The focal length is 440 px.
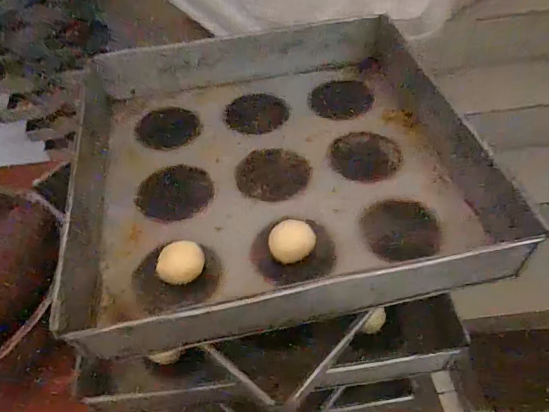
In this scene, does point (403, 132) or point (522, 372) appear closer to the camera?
point (403, 132)

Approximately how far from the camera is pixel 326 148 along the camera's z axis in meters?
0.56

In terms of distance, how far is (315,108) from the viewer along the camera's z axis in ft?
2.00

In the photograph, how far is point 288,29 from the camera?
0.65 metres

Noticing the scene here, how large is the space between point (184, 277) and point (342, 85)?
1.225 feet

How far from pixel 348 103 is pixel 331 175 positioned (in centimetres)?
14.2

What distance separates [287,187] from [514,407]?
4.743 ft

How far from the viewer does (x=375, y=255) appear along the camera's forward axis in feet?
1.44

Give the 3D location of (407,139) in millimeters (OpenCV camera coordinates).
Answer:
(166, -83, 550)

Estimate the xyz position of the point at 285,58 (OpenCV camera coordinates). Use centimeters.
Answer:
(1.6, -21.8, 65.9)

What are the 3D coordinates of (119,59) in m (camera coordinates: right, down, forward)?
(-0.207, -0.195, 0.591)

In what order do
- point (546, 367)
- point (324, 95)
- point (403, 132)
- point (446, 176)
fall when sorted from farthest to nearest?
point (546, 367) → point (324, 95) → point (403, 132) → point (446, 176)

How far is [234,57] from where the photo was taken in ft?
2.12

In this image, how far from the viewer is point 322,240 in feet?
1.53

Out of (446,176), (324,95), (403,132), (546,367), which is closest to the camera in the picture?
(446,176)

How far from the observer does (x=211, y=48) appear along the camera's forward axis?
2.071ft

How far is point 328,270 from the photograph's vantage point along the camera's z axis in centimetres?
43.7

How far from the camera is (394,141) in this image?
0.55 m

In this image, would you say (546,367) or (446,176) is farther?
(546,367)

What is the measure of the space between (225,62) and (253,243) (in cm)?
31.0

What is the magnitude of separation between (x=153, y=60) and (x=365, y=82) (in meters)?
0.30

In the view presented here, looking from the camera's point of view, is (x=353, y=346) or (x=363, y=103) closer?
(x=353, y=346)

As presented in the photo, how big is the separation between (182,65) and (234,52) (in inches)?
3.08
